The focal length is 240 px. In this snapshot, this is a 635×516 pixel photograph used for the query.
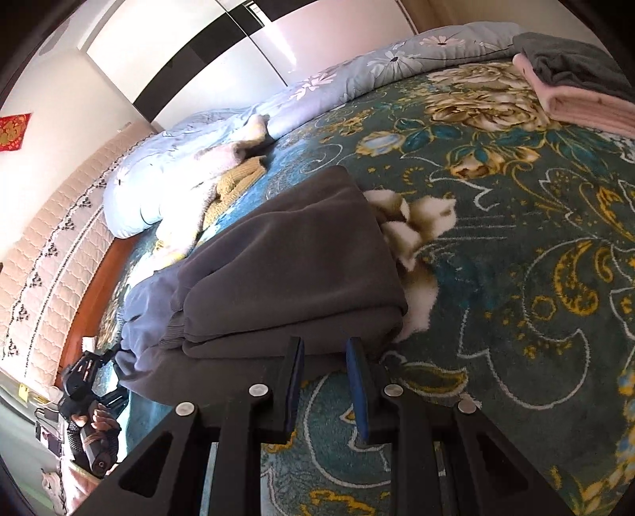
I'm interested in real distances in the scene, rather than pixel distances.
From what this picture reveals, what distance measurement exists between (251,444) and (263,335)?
113mm

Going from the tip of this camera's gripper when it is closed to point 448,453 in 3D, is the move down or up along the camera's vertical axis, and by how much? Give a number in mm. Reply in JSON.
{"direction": "down", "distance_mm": 20}

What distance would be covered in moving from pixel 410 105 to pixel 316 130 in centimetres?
21.2

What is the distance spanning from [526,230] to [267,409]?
18.9cm

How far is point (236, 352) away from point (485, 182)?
251mm

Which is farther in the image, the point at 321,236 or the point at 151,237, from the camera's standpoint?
the point at 151,237

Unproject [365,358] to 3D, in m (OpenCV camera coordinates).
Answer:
(0.019, 0.034, 0.098)

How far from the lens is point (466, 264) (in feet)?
0.470

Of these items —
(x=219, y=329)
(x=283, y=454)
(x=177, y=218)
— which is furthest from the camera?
(x=177, y=218)

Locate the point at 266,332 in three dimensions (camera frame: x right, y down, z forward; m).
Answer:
(-0.038, 0.038, 0.164)

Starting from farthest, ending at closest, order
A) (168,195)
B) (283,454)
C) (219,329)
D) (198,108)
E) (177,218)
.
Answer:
(198,108) → (168,195) → (177,218) → (219,329) → (283,454)

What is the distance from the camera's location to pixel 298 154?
0.416 metres

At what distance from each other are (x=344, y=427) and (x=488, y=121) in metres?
0.359

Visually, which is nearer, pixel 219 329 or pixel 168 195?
pixel 219 329

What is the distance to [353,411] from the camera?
0.132 metres

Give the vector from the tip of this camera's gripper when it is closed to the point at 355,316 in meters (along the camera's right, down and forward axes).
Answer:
(0.020, -0.013, 0.016)

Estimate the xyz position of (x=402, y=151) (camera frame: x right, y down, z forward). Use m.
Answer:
(0.097, -0.149, 0.251)

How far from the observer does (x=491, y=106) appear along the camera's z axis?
21.7 centimetres

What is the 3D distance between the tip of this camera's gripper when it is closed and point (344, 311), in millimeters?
28

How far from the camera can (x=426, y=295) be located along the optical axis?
149 millimetres

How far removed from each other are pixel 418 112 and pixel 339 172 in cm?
21.3

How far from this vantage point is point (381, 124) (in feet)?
1.062

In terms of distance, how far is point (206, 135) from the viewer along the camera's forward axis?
2.513ft

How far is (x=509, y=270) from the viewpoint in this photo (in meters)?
0.122

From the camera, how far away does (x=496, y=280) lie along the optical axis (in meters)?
0.125

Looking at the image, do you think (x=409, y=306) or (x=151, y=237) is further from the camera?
(x=151, y=237)

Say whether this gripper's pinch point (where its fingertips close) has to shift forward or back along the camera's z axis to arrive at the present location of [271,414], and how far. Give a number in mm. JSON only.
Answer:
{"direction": "back", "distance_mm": 61}
